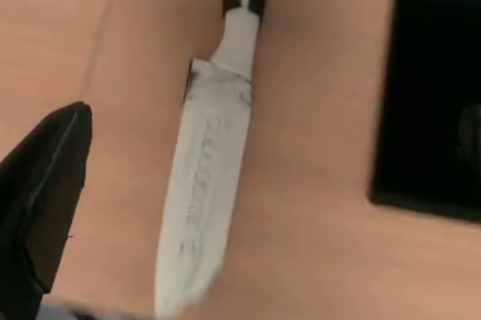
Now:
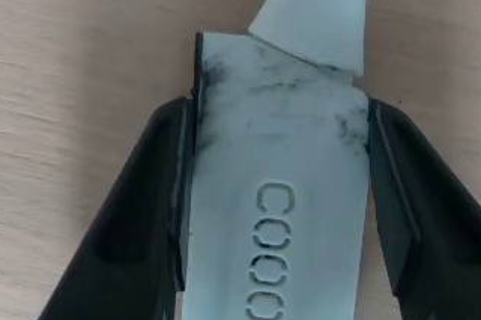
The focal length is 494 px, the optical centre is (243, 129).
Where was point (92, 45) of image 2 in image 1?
[153, 71]
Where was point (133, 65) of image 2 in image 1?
[169, 79]
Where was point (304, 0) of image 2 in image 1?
[238, 51]
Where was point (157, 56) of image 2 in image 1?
[180, 75]
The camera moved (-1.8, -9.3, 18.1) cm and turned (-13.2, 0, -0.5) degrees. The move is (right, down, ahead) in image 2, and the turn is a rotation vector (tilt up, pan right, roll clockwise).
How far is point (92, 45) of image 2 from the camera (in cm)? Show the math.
Same point in image 1: (153, 71)
Lens distortion: small
Corrected for the turn = (153, 71) rotated by (13.2, 0, 0.5) degrees = (149, -51)
Shift in y = -51 - 45 = -96 px
Pixels from centre = -51 - 129 = -180 px
Depth = (focal length · move down - pixels from centre · move ahead) / shift = (494 · (-9.3) - (-180) · 18.1) / (-96) = (-4594.2 - (-3258)) / (-96) = -1336.2 / (-96) = 13.9 cm
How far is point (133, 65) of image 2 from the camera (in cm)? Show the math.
Same point in image 1: (169, 79)
Lens distortion: small
Corrected for the turn = (169, 79) rotated by (13.2, 0, 0.5) degrees = (166, -42)
Shift in y = -42 - 65 = -107 px
Pixels from centre = -42 - 129 = -171 px
Depth = (focal length · move down - pixels from centre · move ahead) / shift = (494 · (-9.3) - (-171) · 18.1) / (-107) = (-4594.2 - (-3095.1)) / (-107) = -1499.1 / (-107) = 14.0 cm
